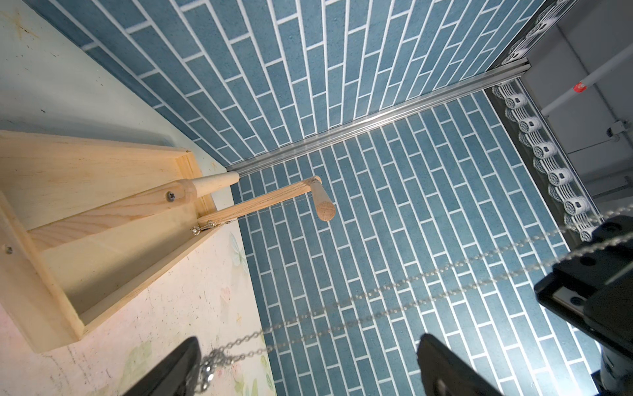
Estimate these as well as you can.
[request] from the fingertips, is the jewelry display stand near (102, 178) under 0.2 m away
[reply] no
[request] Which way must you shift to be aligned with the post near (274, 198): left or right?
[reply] left
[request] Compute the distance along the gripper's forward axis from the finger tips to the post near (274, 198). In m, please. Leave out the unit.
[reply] 0.305
